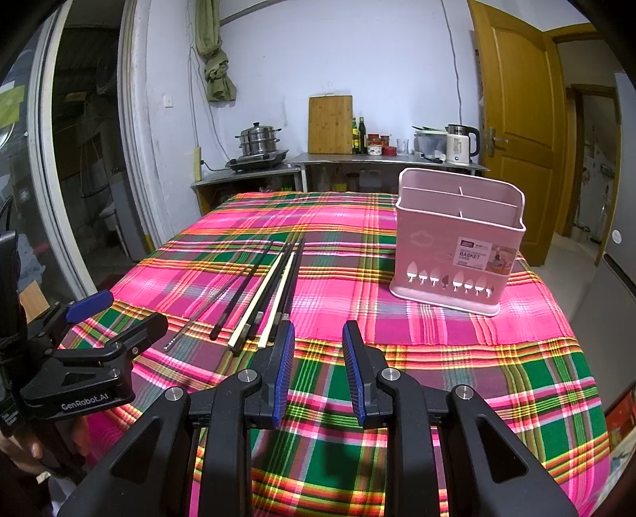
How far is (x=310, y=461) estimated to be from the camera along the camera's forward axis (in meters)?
0.132

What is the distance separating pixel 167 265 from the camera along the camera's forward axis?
1.333ft

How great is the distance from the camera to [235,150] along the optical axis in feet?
5.535

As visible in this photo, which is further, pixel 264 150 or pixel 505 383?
pixel 264 150

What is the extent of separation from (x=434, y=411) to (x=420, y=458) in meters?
0.024

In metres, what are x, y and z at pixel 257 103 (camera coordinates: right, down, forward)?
(-0.434, -1.218, 1.491)

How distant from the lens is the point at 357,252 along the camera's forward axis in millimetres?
380

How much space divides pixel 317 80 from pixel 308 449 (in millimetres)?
1887

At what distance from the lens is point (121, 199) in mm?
1462

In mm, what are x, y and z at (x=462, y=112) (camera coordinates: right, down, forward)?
(1053, -1110, 1268)

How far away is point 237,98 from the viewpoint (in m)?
1.474

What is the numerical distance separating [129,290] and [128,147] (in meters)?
1.247

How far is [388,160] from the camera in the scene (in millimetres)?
1187

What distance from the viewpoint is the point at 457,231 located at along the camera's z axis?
0.695 feet

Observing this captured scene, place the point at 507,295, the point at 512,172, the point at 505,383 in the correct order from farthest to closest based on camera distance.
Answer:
the point at 512,172 → the point at 507,295 → the point at 505,383

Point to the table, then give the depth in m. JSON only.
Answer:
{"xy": [456, 370], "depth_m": 0.182}

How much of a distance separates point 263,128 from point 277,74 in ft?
1.748

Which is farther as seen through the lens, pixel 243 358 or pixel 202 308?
pixel 202 308
